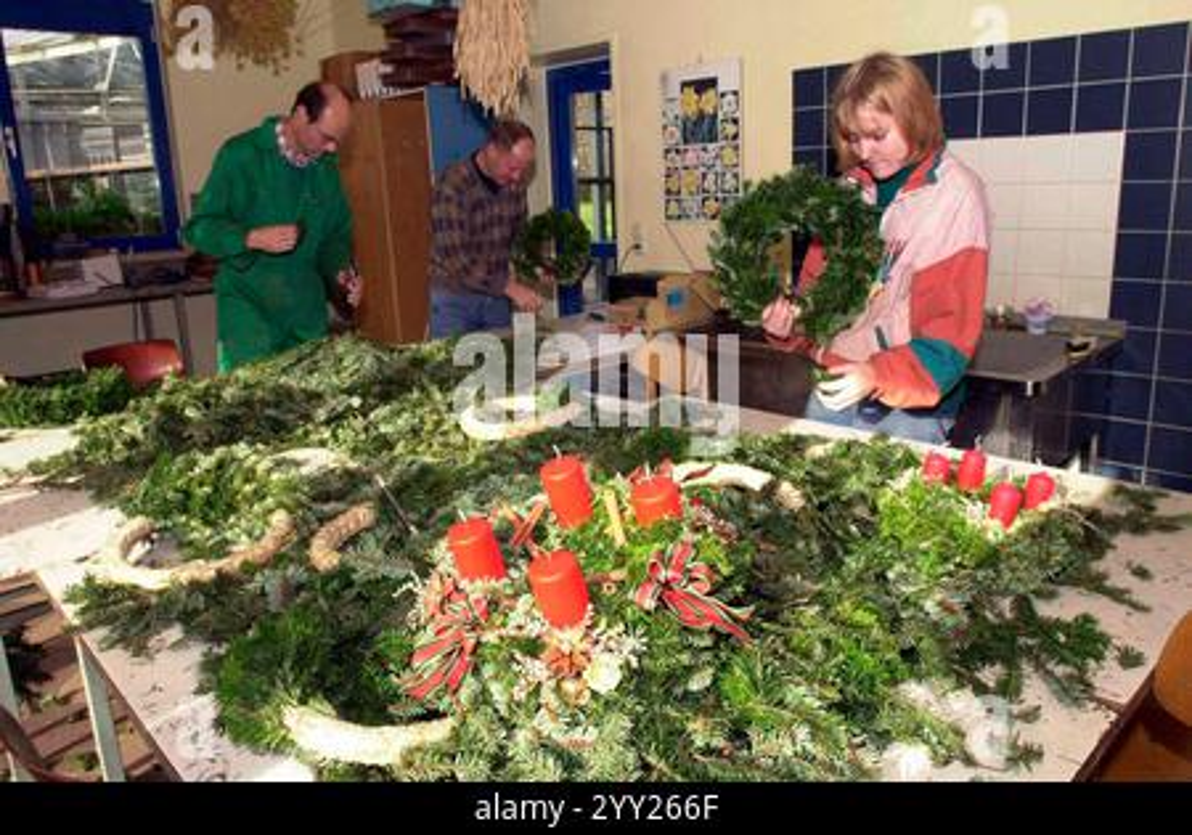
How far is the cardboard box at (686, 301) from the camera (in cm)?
419.1
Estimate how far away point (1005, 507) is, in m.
1.678
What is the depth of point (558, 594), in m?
1.224
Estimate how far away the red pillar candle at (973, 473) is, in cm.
180.7
